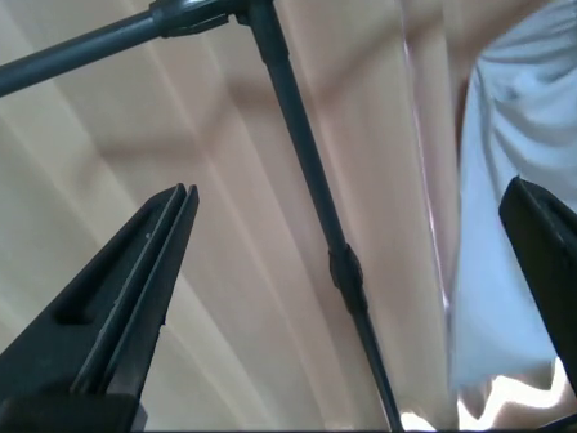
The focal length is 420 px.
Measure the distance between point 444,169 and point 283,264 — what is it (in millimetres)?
278

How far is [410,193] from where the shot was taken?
0.604 metres

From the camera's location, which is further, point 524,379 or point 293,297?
point 524,379

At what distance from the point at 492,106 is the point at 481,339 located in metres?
0.521

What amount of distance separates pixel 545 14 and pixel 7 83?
0.499 meters

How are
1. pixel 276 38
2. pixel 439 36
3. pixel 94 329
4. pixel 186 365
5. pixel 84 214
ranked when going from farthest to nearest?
pixel 186 365 → pixel 84 214 → pixel 439 36 → pixel 276 38 → pixel 94 329

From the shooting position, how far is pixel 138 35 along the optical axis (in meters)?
0.295

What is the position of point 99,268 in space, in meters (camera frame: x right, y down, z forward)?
(-0.052, 0.015, 0.121)

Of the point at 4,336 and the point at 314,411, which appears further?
the point at 314,411

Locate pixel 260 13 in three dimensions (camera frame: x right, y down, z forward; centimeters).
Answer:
(-1.9, -14.2, 29.6)

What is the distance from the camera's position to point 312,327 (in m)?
0.755

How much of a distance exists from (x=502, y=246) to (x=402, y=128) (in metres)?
0.294

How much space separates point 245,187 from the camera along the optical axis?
22.75 inches

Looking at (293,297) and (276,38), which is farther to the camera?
(293,297)

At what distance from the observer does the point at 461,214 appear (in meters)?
0.649

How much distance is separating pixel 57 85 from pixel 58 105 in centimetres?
2.3

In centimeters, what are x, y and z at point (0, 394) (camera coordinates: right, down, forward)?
(-5.9, 3.7, 9.0)

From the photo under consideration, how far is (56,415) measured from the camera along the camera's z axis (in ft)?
0.285

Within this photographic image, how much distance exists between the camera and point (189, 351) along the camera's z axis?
2.661 ft

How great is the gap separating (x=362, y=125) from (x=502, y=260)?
0.350 meters

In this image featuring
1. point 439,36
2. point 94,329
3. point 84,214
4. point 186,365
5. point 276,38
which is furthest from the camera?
point 186,365

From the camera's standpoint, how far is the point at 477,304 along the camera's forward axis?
0.763 metres

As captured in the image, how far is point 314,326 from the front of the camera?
29.45 inches
